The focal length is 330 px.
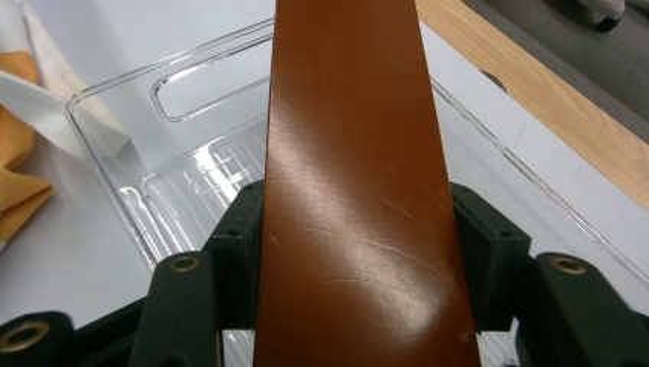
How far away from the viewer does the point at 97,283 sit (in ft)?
0.59

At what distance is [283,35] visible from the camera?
0.11 metres

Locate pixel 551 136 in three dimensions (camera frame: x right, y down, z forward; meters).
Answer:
(0.183, -0.037, 0.266)

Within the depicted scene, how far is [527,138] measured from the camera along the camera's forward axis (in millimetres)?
260

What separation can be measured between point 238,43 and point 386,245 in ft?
0.79

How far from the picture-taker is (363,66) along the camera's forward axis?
108 mm

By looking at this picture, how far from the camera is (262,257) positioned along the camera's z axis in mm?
78

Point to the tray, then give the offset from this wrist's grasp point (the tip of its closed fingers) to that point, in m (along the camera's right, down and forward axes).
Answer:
(176, 190), offset (-0.100, -0.002, 0.095)

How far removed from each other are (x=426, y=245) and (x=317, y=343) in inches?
1.34

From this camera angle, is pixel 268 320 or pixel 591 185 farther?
pixel 591 185

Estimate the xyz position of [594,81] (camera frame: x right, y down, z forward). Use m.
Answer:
(0.981, -0.368, 1.196)

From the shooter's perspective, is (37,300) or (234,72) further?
(234,72)

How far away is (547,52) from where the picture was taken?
1.24 meters

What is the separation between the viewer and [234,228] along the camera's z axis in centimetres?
7.4

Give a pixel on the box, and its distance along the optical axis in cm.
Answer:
(352, 190), 8.6 cm

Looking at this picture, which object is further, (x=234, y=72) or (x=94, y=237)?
(x=234, y=72)

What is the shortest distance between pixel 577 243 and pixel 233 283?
247 mm

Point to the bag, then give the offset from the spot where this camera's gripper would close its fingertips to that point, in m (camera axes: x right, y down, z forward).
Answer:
(19, 176), offset (-0.166, -0.010, 0.058)

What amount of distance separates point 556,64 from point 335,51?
4.756 ft

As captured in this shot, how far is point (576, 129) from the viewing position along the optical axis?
29.8 centimetres
